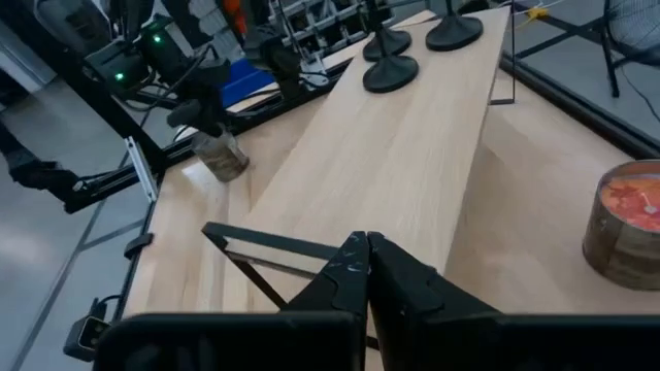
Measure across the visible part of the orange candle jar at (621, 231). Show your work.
True span ≈ 10.8 cm
Edges: (621, 165), (621, 283)
Span in the image = 283 − 165 = 118 px
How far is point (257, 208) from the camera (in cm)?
34.9
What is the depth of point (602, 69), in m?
1.702
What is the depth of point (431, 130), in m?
0.328
